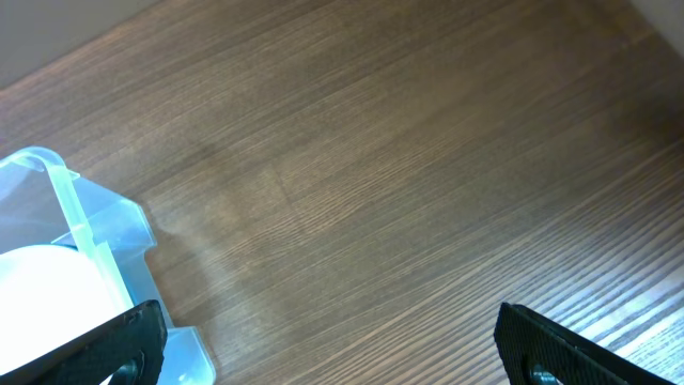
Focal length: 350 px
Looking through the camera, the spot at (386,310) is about 0.369 metres away.
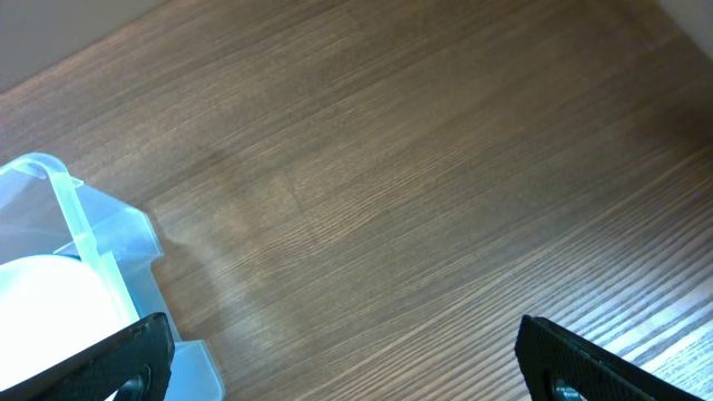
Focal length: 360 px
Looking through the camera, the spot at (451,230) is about 0.386 metres away.
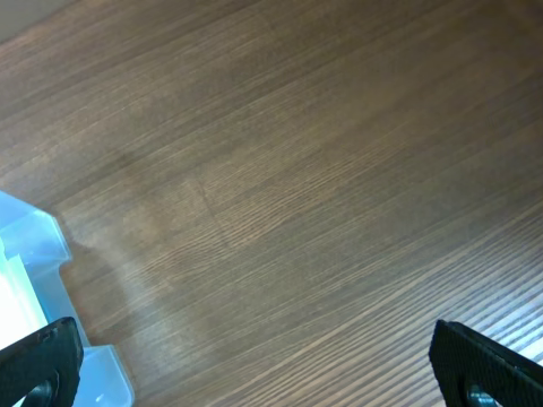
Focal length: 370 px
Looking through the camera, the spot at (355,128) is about 0.413 metres away.
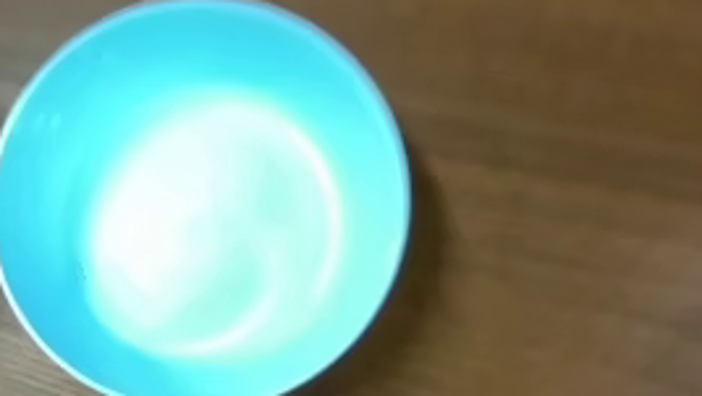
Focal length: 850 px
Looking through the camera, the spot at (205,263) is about 0.276 metres away.
